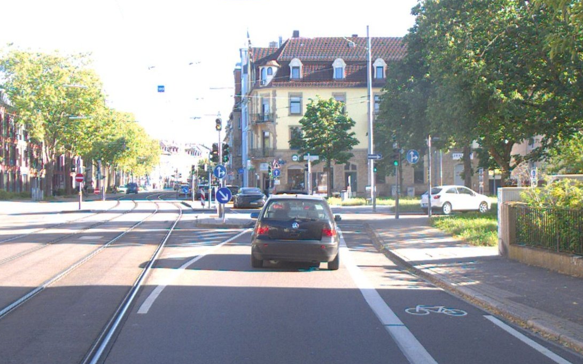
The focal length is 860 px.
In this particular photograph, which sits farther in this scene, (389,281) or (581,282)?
(389,281)

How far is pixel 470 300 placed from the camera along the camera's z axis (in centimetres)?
1223

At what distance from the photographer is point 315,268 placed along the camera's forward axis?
16.7m

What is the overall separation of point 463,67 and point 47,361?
19.3m

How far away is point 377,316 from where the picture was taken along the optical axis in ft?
34.4

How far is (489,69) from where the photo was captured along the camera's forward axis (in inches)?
973

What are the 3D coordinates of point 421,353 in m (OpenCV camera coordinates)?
(1.25, 1.57, 8.27)

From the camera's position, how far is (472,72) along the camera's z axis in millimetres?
24031

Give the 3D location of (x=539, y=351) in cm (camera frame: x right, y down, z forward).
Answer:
(237, 155, 826)

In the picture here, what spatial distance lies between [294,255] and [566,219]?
15.7 ft

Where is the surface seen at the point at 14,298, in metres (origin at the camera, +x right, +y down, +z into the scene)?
(-3.86, 1.55, 12.03)

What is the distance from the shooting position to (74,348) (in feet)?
26.6

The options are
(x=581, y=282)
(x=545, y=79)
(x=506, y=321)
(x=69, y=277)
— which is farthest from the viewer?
(x=545, y=79)

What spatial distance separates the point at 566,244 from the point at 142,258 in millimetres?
8673

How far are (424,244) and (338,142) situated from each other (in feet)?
179

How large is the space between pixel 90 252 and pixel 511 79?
1394cm

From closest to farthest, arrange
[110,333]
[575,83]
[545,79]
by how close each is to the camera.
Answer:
[110,333] → [575,83] → [545,79]

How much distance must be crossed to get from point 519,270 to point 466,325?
562 centimetres

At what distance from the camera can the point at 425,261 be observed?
17960mm

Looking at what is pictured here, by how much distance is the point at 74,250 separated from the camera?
20956 mm

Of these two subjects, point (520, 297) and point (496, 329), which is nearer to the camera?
point (496, 329)

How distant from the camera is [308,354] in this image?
8.09 m

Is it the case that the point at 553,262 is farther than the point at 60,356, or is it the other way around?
the point at 553,262
